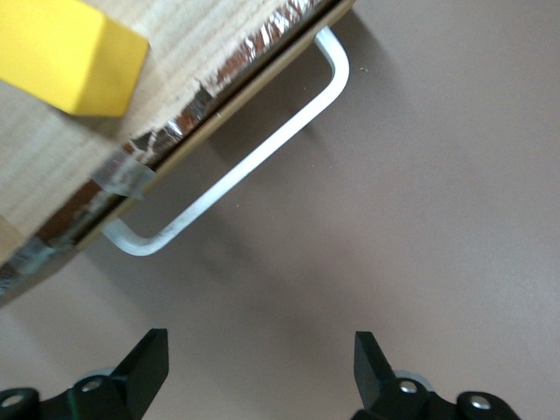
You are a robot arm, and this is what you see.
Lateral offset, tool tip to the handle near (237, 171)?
Left by 15 millimeters
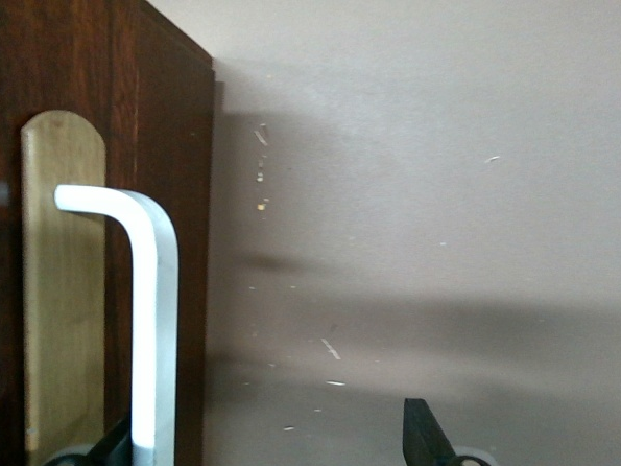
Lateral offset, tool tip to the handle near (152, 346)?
Left by 34 millimeters
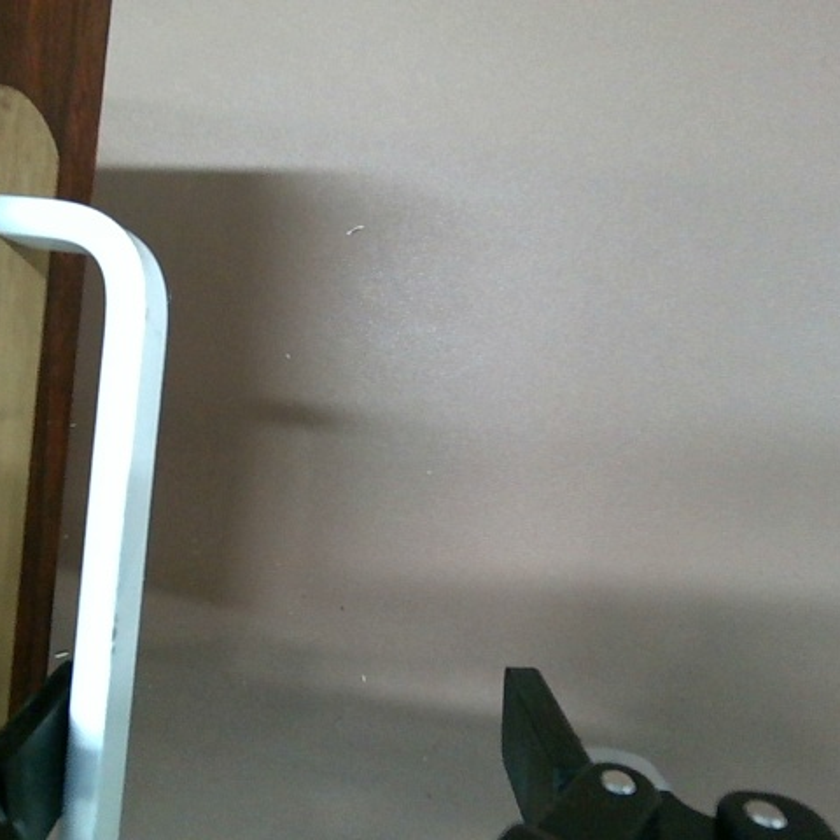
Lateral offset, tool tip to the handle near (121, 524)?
Left by 30 millimeters
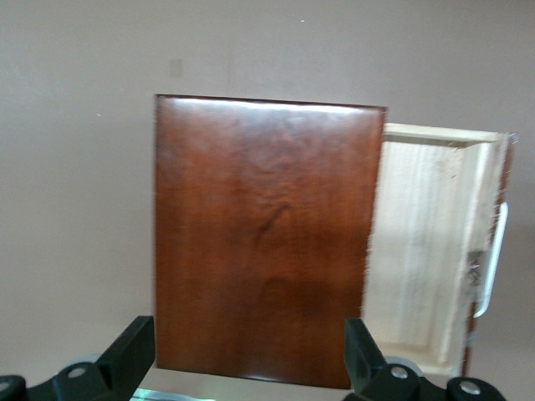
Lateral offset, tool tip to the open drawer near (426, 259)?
Right by 232 millimeters
